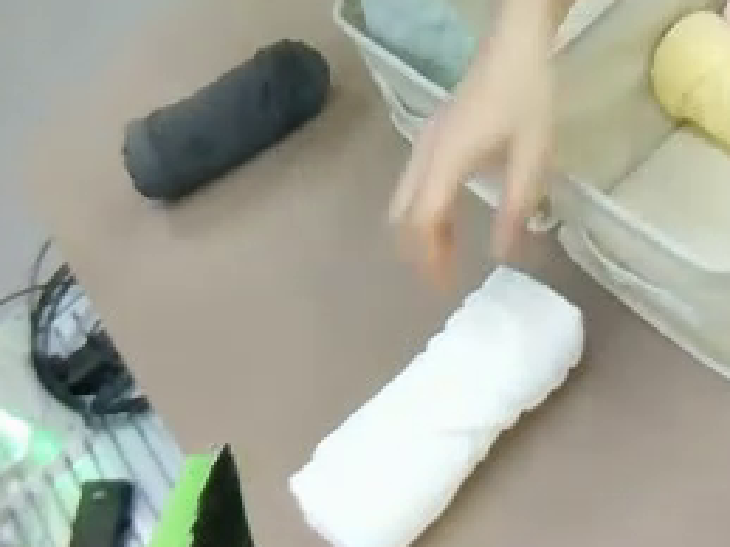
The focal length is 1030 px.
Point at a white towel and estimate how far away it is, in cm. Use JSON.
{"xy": [384, 475], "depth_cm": 61.8}
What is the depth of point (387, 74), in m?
0.783
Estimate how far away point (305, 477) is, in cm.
63.7
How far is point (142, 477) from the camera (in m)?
0.947
